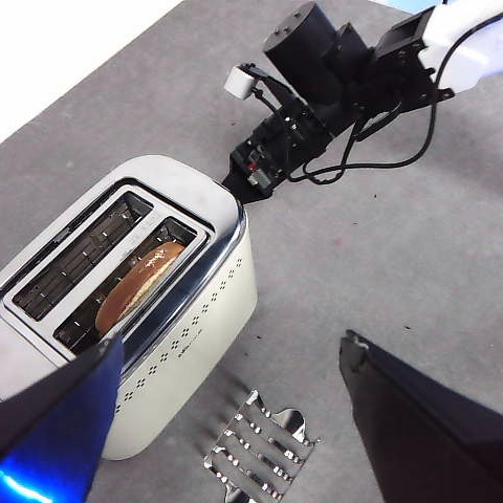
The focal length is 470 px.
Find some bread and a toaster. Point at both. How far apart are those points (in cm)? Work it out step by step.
Bread: pixel (131, 290), depth ~ 39.0 cm
Toaster: pixel (28, 324), depth ~ 38.1 cm
Gap in the image plane ~ 8.4 cm
Depth gap = 39.0 - 38.1 = 0.9 cm
Total distance = sqrt(gap in the image plane**2 + depth gap**2) = sqrt(8.4**2 + 0.9**2) = 8.4 cm
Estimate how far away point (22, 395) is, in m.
0.09
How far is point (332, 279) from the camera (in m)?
0.57
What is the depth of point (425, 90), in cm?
43.7
